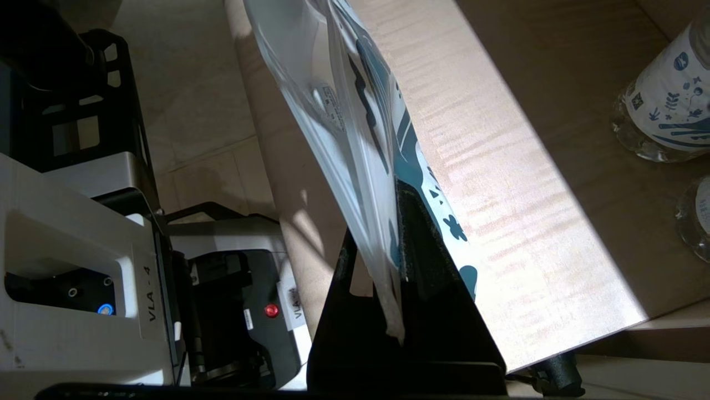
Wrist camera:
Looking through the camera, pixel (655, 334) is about 19.9 centimeters away.
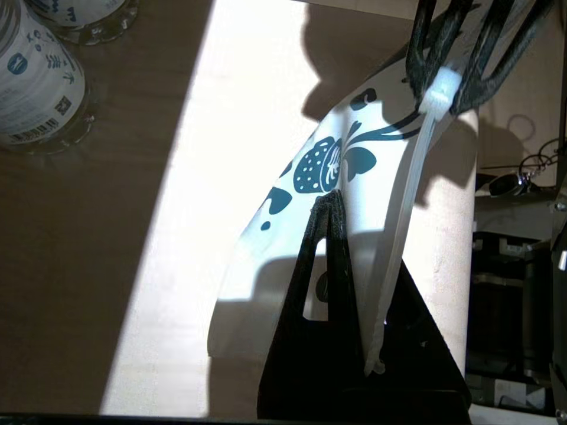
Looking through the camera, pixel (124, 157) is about 25.5 centimeters away.
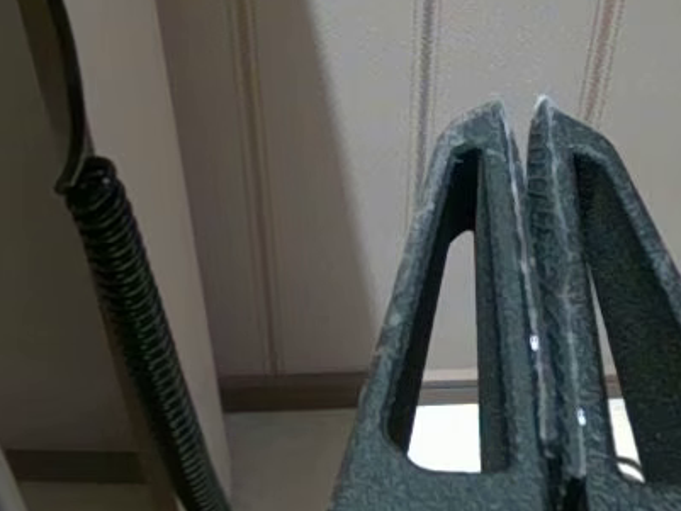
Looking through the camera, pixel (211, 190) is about 83.8 centimeters away.
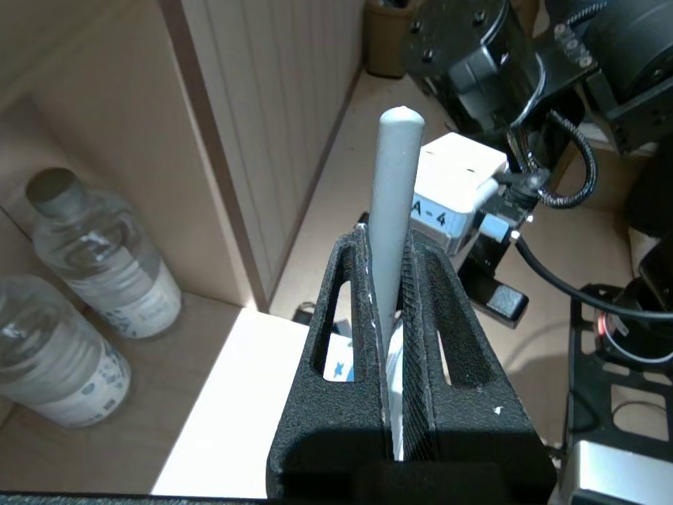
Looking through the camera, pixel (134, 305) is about 37.7 centimeters away.
